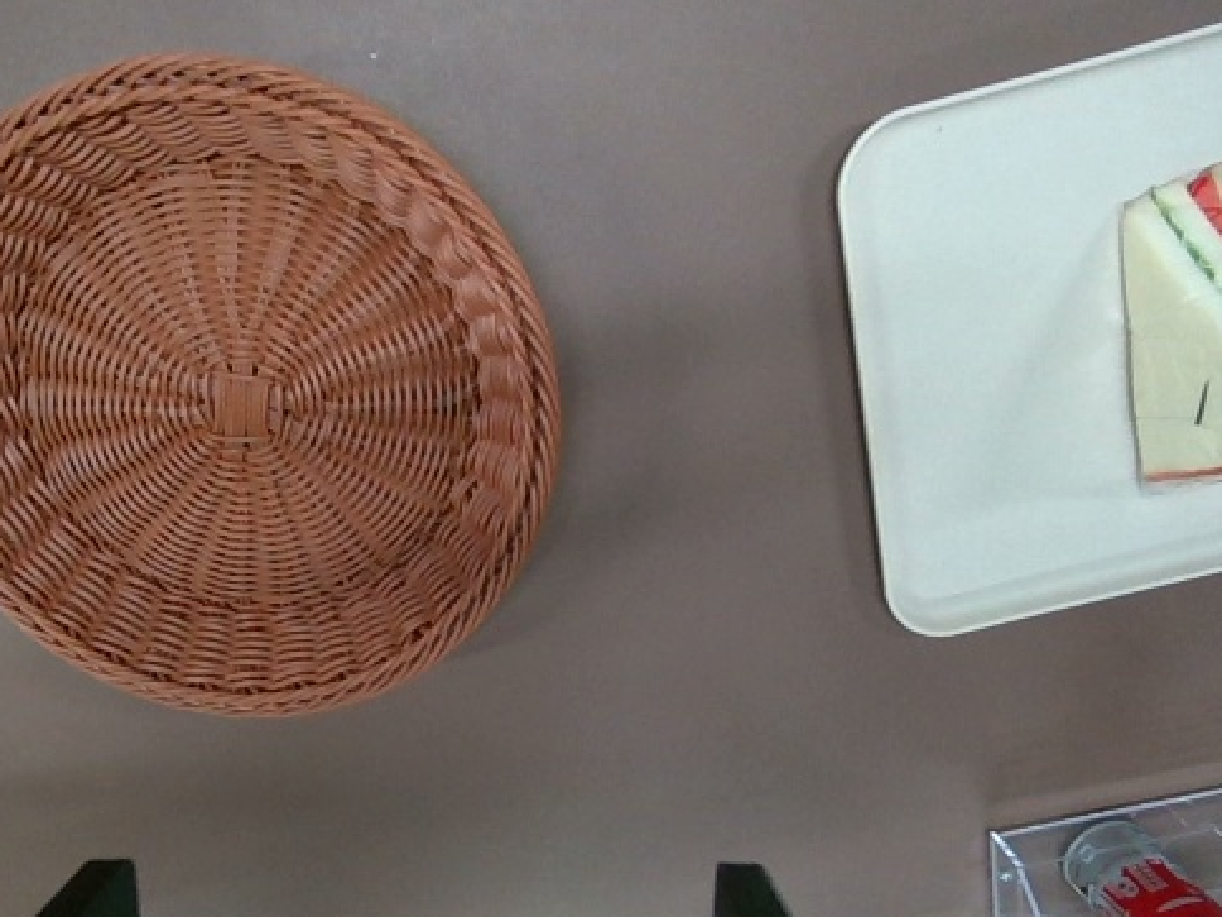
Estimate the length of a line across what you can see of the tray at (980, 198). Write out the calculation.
Real size ≈ 26.6 cm
Edges: (1067, 66), (1131, 590)
Apparent size = sqrt((1131 - 1067)^2 + (590 - 66)^2) = 528 px
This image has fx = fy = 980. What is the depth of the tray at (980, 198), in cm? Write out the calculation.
Depth = focal length * real size / apparent size = 980 * 26.6 / 528 = 49.4 cm
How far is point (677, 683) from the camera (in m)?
0.54
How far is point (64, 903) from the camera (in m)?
0.13
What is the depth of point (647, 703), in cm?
54.7
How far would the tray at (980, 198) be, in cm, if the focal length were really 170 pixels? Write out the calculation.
Depth = focal length * real size / apparent size = 170 * 26.6 / 528 = 8.6 cm
